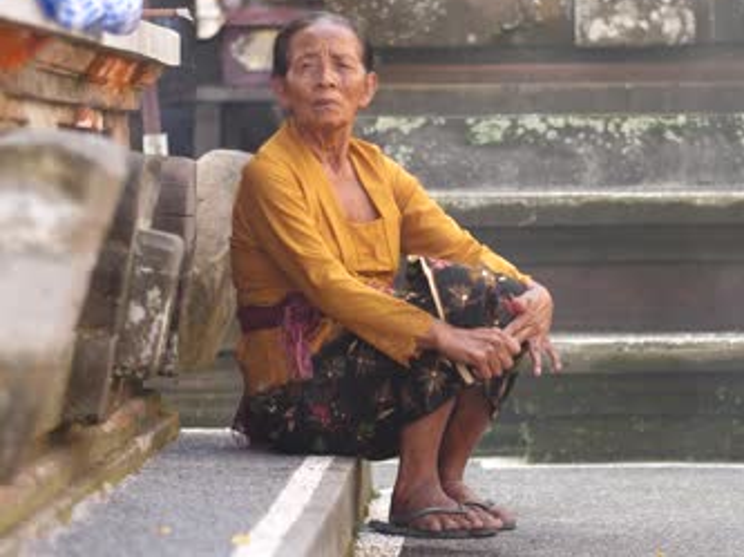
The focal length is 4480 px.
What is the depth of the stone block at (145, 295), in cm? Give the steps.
Edge pixels: (161, 230), (138, 379)
Physical size ≈ 33.4 cm
Apparent size = √((161 - 138)² + (379 - 230)²) = 151 px
Distance from the camera = focal length · physical size / apparent size = 4480 · 33.4 / 151 = 990.9 cm
